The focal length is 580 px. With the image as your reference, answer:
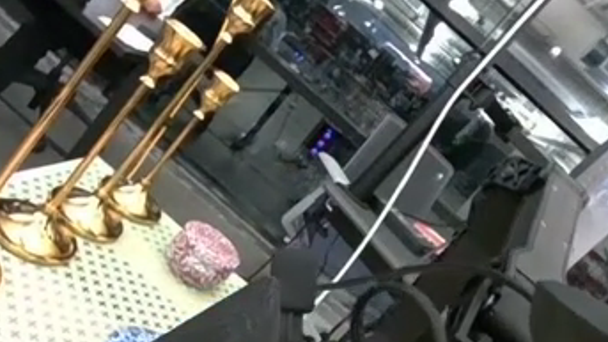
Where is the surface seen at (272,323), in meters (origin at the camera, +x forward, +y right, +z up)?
(0.095, -0.005, -0.026)

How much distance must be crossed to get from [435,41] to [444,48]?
0.220 ft

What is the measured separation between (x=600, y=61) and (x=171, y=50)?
11.447 feet

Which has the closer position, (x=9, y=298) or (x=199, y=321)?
(x=199, y=321)

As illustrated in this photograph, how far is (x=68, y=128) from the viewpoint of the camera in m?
2.79

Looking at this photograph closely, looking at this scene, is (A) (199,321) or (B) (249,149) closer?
(A) (199,321)

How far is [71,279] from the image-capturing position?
0.43m

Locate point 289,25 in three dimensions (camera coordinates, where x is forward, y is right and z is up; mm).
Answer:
(3558, -77, 879)

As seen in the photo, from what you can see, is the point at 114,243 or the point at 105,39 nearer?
the point at 105,39

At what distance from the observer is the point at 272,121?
3630mm

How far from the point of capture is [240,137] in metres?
3.68

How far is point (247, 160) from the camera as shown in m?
3.67

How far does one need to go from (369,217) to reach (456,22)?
95.35 inches

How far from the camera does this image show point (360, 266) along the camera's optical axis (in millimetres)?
1150

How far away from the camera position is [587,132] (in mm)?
3339

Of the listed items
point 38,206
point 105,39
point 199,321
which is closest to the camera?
point 199,321

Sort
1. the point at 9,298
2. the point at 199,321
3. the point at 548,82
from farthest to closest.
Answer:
the point at 548,82, the point at 9,298, the point at 199,321

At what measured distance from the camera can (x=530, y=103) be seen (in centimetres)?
338.7

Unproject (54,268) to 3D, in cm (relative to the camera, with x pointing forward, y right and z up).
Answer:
(42.6, -18.0, -7.1)

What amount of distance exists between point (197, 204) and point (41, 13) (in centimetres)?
139.7

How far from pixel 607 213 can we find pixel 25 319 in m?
1.22

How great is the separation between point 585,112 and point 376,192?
258.4 centimetres

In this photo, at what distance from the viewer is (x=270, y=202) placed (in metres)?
3.66
